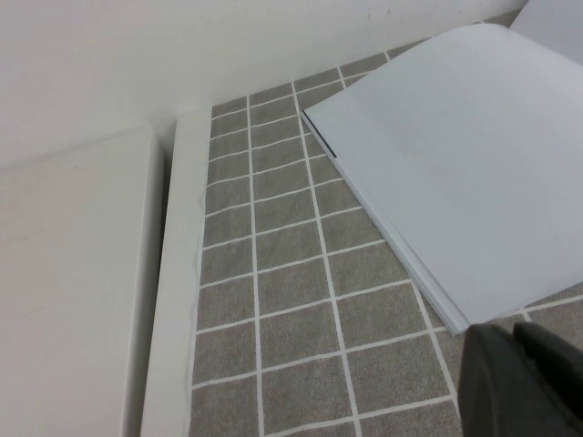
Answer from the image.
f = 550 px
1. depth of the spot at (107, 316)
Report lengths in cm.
about 38.2 centimeters
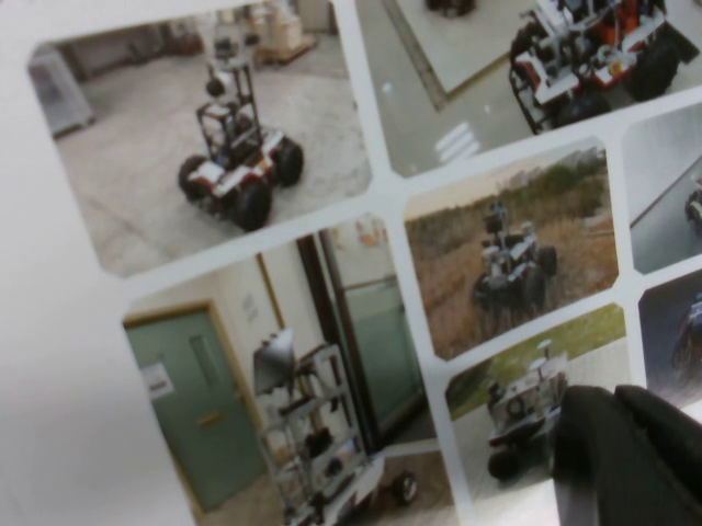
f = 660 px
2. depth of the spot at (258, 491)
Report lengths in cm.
about 9.8 centimeters
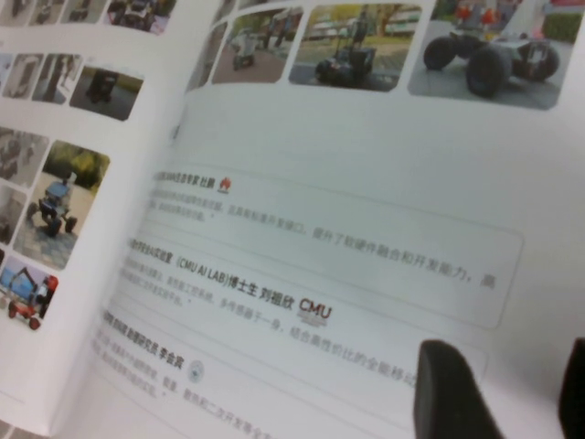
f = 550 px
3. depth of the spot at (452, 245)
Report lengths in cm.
about 14.5 centimeters
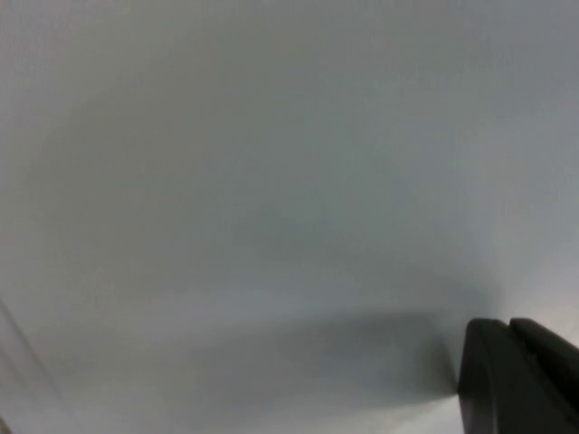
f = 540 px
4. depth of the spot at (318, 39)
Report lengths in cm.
about 10.3 centimeters
